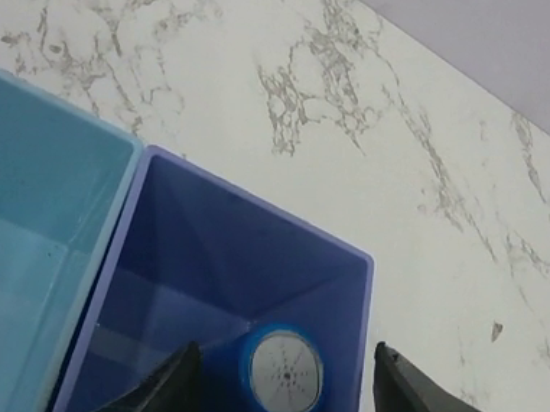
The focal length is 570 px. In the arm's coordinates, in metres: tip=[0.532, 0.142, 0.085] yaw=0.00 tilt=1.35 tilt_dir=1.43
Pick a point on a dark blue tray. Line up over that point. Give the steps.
Dark blue tray: pixel (269, 262)
Going straight down, the gripper lands at: (286, 363)
Gap right in the picture ≈ 0.002 m
Gap up in the picture ≈ 0.037 m
Picture right, in the arm's axes = (cos(yaw), sin(yaw)) = (cos(0.00), sin(0.00)) = (1.000, 0.000)
Picture up, in the arm's axes = (-sin(yaw), cos(yaw)) = (0.000, 1.000)
Move = gap right * picture right + gap up * picture up = 0.002 * (1.000, 0.000) + 0.037 * (0.000, 1.000) = (0.002, 0.037) m
New position = tip + move = (0.532, 0.142) + (0.002, 0.037) = (0.534, 0.179) m
Length of the move = sqrt(0.002^2 + 0.037^2) = 0.037 m
Lined up before the move (within 0.02 m)? 0.037 >= 0.02, so no
